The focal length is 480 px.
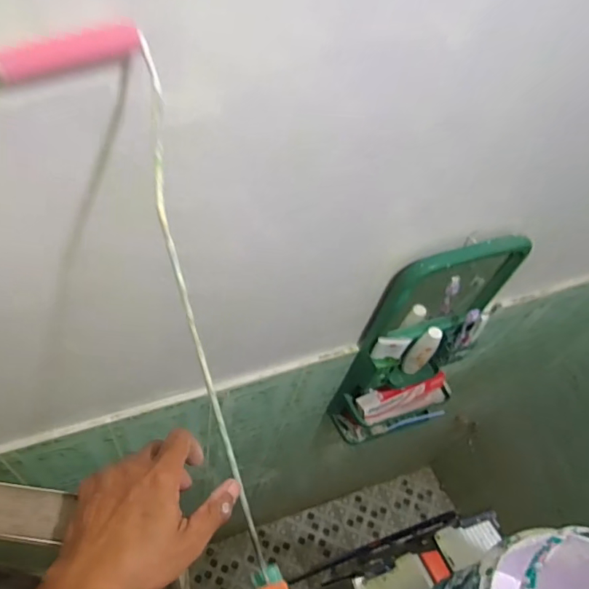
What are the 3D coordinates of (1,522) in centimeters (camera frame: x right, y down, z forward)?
(-20.7, 16.1, 29.2)

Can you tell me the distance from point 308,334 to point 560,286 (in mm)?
687

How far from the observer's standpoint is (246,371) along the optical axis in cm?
92.0

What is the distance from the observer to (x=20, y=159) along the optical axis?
43.0cm

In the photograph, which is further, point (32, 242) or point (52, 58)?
point (32, 242)

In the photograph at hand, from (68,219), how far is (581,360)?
5.831 feet

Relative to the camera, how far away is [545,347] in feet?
6.112

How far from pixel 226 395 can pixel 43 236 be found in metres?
0.537

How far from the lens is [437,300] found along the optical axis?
1112mm

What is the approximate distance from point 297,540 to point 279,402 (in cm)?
147.5

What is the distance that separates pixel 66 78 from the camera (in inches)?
15.94

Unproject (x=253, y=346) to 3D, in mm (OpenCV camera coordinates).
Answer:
(-79, 99, 886)

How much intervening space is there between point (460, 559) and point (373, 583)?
0.358ft

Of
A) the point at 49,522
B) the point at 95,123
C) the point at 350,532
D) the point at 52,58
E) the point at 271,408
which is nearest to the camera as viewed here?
the point at 49,522

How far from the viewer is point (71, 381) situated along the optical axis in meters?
0.763

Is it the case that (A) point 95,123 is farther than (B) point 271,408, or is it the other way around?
(B) point 271,408

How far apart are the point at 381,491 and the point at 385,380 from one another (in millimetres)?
1675

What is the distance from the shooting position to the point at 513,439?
6.581 feet

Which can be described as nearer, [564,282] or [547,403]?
[564,282]

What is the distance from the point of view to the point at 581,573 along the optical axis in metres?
0.503

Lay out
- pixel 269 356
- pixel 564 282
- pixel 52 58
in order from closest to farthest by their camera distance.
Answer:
pixel 52 58
pixel 269 356
pixel 564 282

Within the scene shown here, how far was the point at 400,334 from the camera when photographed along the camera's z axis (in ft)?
3.468

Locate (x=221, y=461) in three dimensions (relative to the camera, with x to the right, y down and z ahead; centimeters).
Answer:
(-20.4, 47.1, 128.7)
